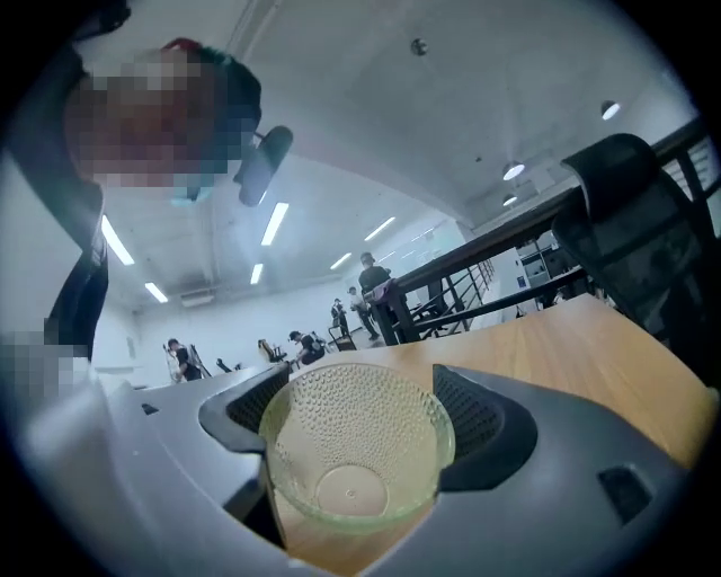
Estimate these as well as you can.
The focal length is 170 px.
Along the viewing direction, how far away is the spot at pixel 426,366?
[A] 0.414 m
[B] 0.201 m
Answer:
A
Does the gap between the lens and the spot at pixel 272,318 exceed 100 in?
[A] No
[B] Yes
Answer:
B
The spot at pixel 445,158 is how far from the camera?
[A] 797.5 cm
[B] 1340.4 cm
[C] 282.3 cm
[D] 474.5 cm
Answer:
C
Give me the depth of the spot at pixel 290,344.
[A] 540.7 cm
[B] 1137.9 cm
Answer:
A
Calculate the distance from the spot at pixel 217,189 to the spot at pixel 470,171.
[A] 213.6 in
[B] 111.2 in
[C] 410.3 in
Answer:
A
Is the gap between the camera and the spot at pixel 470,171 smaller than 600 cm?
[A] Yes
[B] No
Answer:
A
